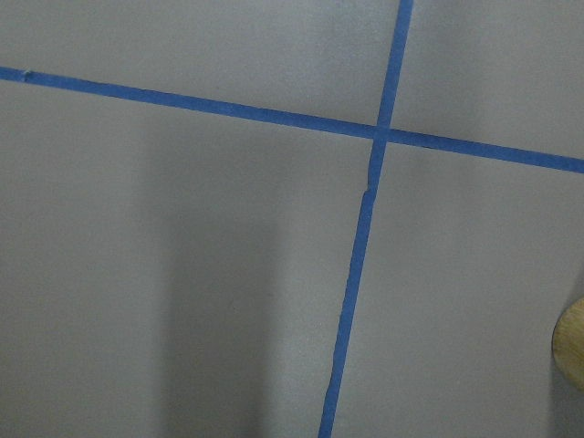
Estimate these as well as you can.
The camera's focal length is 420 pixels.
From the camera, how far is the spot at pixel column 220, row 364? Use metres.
0.340 m
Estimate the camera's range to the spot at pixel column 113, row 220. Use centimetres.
33.9 cm
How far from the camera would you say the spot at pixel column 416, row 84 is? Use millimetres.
316 mm
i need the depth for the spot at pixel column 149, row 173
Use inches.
13.2 in
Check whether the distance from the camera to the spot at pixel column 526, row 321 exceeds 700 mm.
nope
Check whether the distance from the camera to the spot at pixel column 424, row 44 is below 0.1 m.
nope
